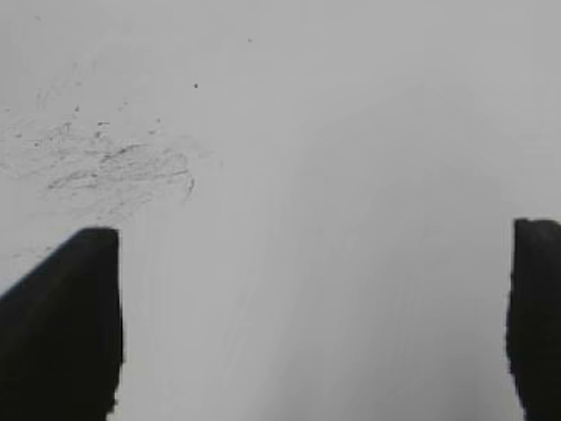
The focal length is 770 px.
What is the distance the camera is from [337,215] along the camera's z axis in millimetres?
385

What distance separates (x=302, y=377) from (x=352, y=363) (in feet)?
0.075

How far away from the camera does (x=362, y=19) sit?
1.480ft

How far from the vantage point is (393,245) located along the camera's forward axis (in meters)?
0.376

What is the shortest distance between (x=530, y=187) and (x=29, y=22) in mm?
299

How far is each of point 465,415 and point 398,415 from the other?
0.029m

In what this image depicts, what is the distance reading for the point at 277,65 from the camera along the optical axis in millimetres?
434

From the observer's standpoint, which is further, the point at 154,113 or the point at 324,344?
the point at 154,113

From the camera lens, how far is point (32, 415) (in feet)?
0.301

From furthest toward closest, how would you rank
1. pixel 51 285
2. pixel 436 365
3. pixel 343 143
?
pixel 343 143 → pixel 436 365 → pixel 51 285

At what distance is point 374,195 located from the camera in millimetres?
390

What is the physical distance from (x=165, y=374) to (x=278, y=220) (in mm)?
89

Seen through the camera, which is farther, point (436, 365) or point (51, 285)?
point (436, 365)

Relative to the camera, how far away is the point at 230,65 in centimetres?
43.5

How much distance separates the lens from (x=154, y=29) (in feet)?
1.476

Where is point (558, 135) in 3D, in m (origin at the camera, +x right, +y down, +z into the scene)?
(0.150, -0.040, 0.407)

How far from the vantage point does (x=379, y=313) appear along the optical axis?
359 mm

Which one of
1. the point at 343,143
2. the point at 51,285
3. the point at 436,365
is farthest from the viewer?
the point at 343,143

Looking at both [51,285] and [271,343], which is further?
[271,343]

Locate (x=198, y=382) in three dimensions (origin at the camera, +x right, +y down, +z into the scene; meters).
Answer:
(-0.035, 0.073, 0.346)

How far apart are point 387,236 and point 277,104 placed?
0.323 ft

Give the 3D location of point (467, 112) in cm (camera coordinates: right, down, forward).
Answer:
(10.3, -5.4, 41.5)
